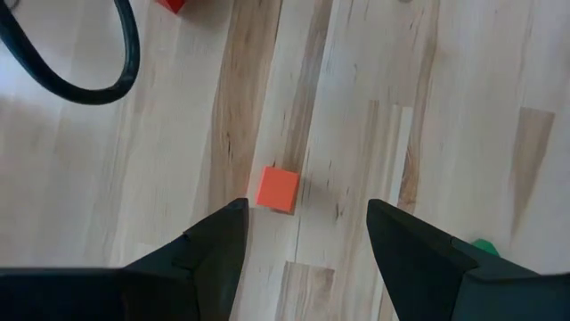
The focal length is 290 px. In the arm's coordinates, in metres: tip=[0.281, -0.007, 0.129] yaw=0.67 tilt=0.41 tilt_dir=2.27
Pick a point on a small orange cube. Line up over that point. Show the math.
Small orange cube: at (277, 189)
Going straight down, the gripper lands at: (301, 195)
Gap right in the picture ≈ -0.020 m
Gap up in the picture ≈ 0.006 m
Picture right, in the arm's axes = (cos(yaw), sin(yaw)) = (cos(0.67), sin(0.67)) = (0.784, 0.621)
Picture up, in the arm's axes = (-sin(yaw), cos(yaw)) = (-0.621, 0.784)
Move = gap right × picture right + gap up × picture up = -0.020 × (0.784, 0.621) + 0.006 × (-0.621, 0.784) = (-0.019, -0.008) m
New position = tip + move = (0.281, -0.007) + (-0.019, -0.008) = (0.262, -0.015) m
Distance to move = √((-0.019)² + (-0.008)²) = 0.021 m
Lined up already (within 0.02 m)? 0.021 ≥ 0.02, so no
